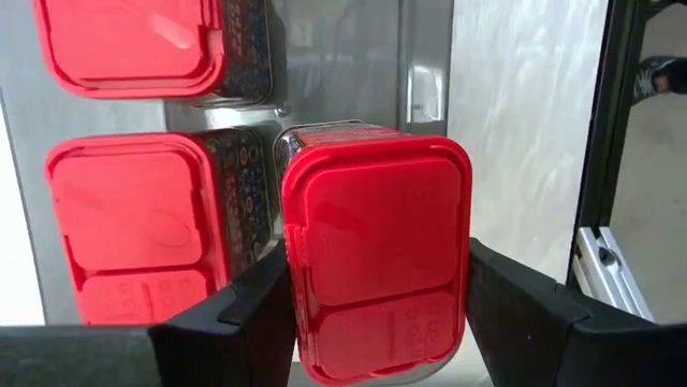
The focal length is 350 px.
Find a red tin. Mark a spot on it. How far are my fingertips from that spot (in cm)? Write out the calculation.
Where the fingertips would meet: pixel (378, 257), depth ≈ 11.0 cm
Red tin: pixel (374, 258), depth ≈ 8.4 cm
Ahead = object depth - fingertip depth = 8.4 - 11.0 = -2.6 cm
Right of the fingertips ≈ -0.3 cm
Down from the fingertips ≈ -0.4 cm
Total distance = √(ahead² + right² + down²) = √((-2.6)² + (-0.3)² + (-0.4)²) = 2.6 cm
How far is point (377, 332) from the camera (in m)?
0.09
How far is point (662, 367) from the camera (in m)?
0.04
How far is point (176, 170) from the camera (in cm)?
9.8
